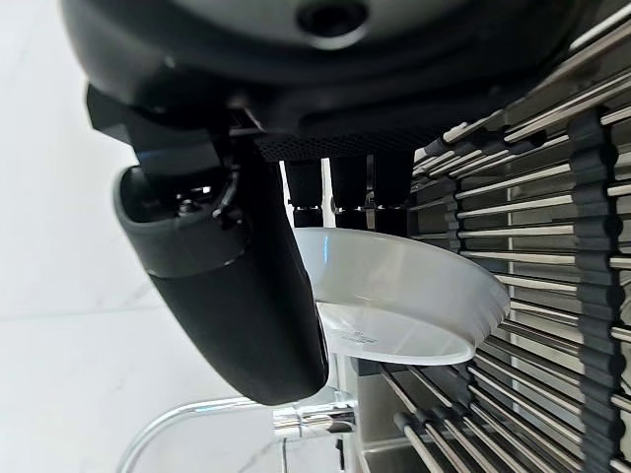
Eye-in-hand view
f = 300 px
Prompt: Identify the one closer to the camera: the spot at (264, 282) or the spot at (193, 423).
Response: spot at (264, 282)

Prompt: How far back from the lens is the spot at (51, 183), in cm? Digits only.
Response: 45.0

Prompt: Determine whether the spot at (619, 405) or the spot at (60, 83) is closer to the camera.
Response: spot at (619, 405)

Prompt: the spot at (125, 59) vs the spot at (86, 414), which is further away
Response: spot at (86, 414)

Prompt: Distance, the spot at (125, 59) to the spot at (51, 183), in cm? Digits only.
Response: 55.7

